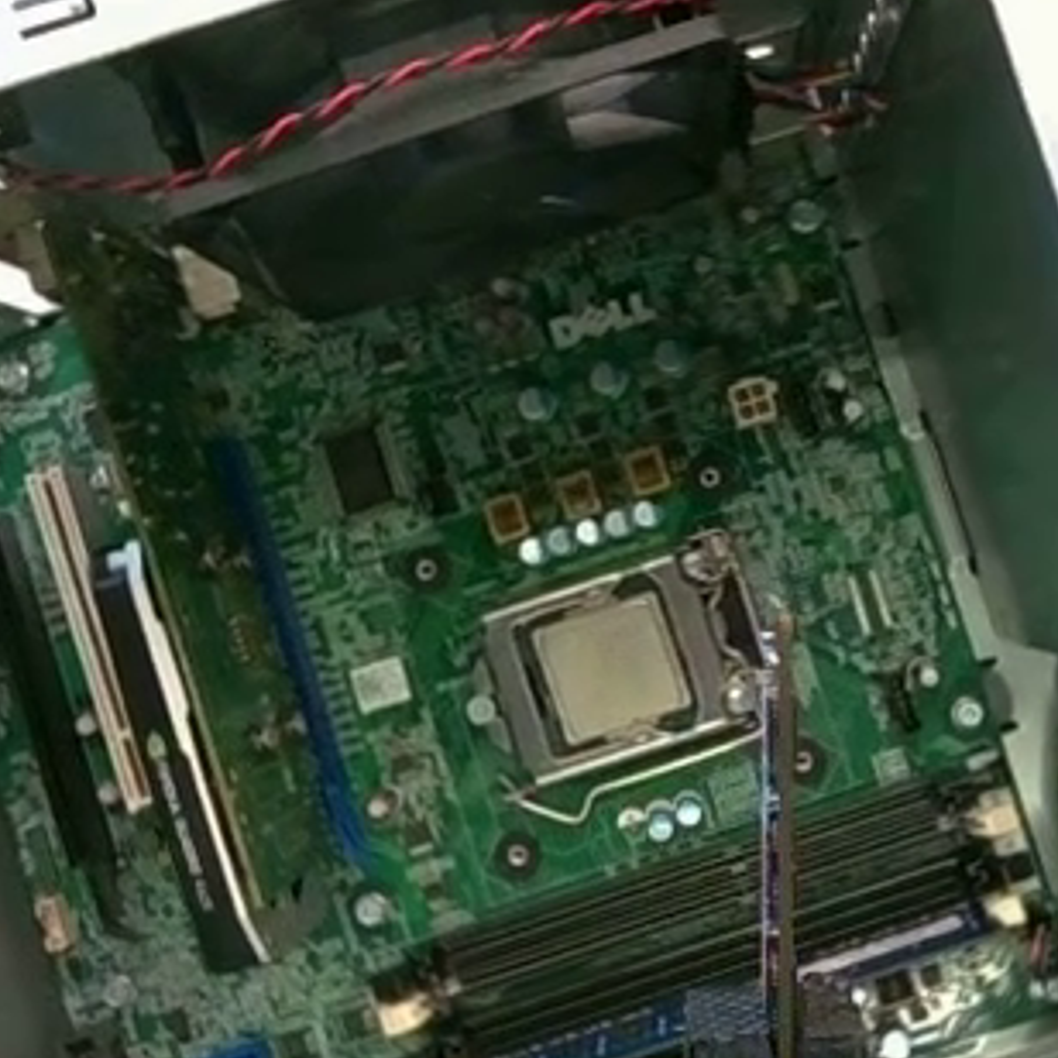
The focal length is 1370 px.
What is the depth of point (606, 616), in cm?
33.7
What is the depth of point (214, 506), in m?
0.312
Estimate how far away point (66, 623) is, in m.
0.340
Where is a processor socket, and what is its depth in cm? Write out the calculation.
Pixel: (626, 668)
Edges: (504, 709), (755, 625)
Span in pixels = √((755 - 504)² + (709 - 625)²) = 265 px
Real span ≈ 6.5 cm
Distance from the camera = focal length × real span / span in pixels = 1370 × 6.5 / 265 = 33.6 cm
